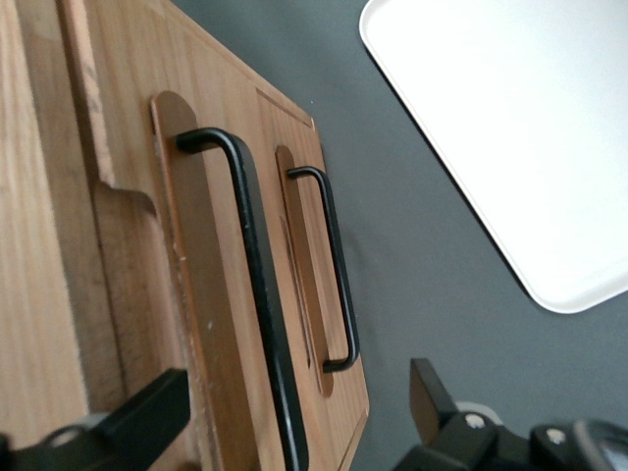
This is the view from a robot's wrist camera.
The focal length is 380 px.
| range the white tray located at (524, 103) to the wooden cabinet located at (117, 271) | 38.9 centimetres |
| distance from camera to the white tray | 37.0 centimetres |
